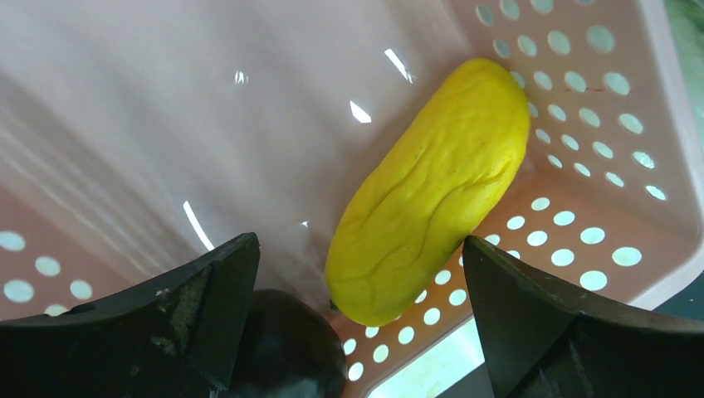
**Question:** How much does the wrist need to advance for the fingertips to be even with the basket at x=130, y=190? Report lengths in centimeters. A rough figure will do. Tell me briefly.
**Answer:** Close to 2 cm.

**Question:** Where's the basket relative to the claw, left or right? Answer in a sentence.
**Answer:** The answer is left.

